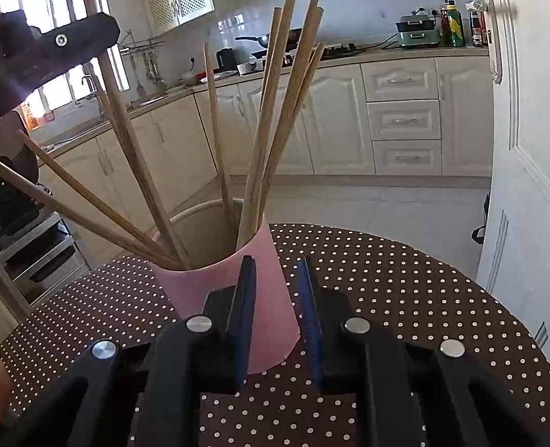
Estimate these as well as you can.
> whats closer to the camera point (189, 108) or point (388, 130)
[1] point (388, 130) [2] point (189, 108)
[1]
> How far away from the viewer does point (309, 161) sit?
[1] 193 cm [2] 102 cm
[1]
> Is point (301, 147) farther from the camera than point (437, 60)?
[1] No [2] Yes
[2]
